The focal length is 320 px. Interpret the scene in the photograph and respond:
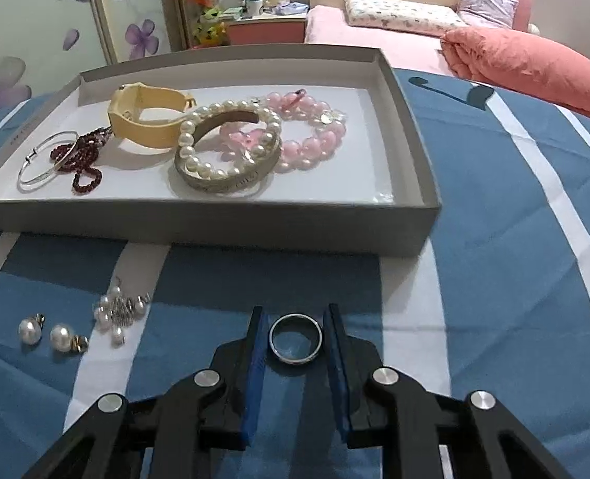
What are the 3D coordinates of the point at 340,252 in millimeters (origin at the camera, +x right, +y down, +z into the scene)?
(21, 6, 150)

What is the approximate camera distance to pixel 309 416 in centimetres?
10.6

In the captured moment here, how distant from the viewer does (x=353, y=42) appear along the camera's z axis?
1.19 m

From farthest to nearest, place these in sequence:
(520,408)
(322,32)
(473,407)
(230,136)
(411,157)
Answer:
1. (322,32)
2. (230,136)
3. (411,157)
4. (520,408)
5. (473,407)

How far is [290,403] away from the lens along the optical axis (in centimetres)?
11.0

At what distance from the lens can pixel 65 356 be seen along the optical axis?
0.12 meters

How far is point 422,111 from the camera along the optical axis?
23.9 centimetres

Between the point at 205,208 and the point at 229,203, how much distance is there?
0.47 inches

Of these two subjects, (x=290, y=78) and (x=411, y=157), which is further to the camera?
(x=290, y=78)

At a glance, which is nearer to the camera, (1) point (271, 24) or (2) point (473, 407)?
(2) point (473, 407)

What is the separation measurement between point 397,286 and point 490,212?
0.274 ft

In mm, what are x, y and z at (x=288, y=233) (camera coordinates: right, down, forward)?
(-3, -3, 139)

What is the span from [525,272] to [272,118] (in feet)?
0.57

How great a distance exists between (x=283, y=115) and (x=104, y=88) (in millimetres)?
222

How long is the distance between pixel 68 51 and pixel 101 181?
130.7 centimetres

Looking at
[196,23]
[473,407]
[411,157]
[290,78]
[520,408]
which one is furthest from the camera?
[196,23]

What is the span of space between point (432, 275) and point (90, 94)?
0.38 metres

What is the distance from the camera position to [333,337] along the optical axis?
101 millimetres

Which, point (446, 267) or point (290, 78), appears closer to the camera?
point (446, 267)

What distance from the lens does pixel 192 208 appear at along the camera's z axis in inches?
5.16

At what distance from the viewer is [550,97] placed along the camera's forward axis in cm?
74.7

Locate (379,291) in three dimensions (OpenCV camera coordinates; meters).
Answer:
(0.038, 0.023, 0.138)

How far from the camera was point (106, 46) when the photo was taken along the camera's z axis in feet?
3.72
